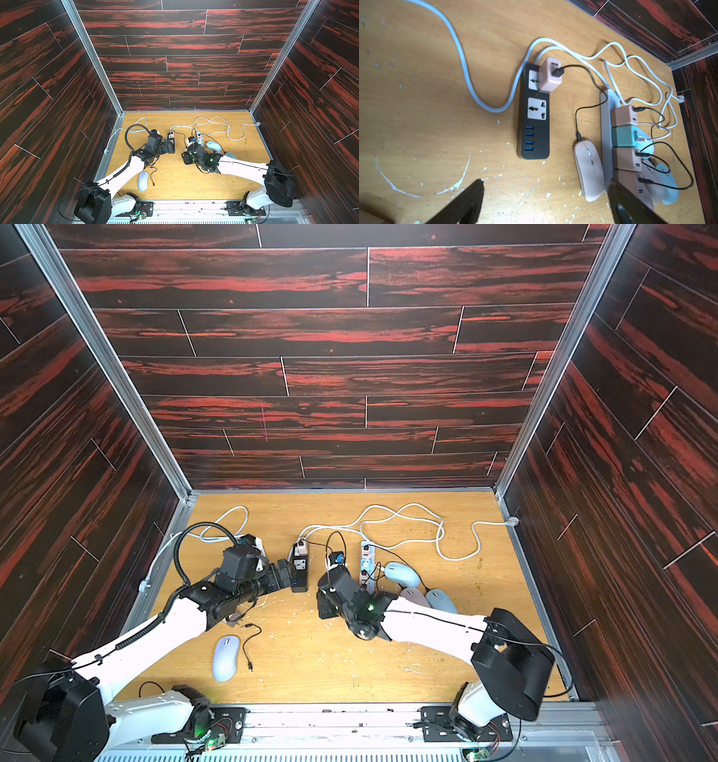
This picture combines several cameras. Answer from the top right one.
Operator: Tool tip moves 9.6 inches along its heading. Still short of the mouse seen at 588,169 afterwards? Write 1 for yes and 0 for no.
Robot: 0
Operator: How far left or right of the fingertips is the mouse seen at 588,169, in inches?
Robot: Looks like 3.5 inches right.
